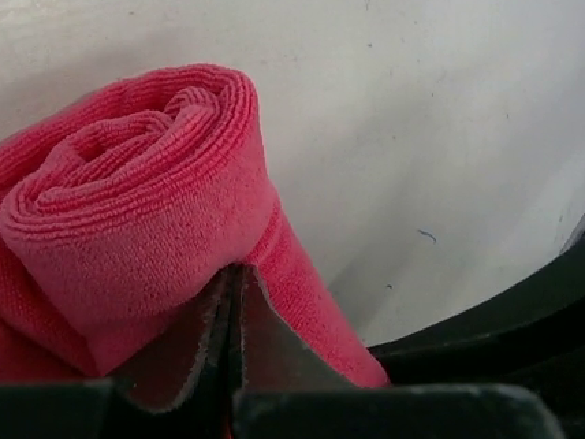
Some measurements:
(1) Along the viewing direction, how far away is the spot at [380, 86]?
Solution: It's 256 millimetres away.
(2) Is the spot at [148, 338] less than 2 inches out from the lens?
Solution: No.
